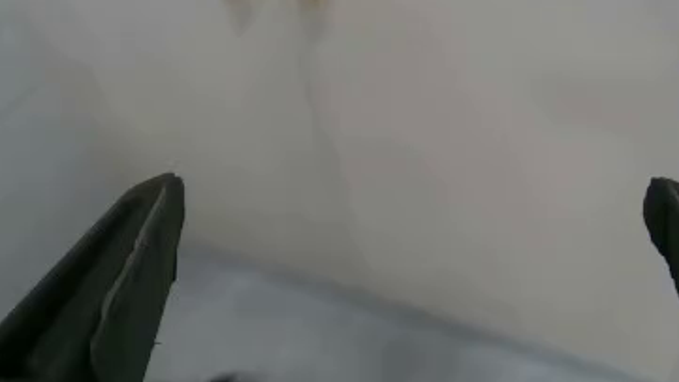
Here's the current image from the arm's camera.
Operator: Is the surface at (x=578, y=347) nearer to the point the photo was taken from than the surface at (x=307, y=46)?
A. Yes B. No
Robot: B
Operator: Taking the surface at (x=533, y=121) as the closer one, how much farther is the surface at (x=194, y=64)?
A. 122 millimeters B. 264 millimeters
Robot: A
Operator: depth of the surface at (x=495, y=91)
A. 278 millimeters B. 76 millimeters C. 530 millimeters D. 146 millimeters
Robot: C
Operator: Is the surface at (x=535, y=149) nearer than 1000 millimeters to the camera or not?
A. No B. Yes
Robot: B
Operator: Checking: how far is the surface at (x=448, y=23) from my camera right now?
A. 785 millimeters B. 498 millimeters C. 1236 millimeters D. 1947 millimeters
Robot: B
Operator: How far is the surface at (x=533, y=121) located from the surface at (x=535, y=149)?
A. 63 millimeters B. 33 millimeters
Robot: B
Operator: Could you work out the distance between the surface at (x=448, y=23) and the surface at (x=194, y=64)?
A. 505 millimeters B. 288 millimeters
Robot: B
